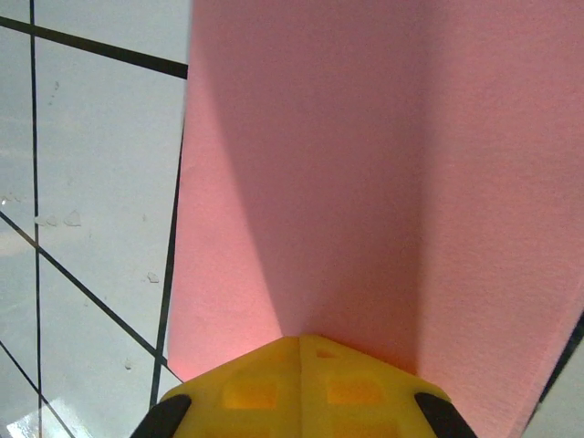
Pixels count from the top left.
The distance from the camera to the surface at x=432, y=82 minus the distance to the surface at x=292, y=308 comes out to -0.028 metres.
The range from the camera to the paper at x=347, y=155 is 0.078 metres.
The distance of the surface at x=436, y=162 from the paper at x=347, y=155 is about 0.019 metres.
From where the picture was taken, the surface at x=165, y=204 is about 0.116 metres away.
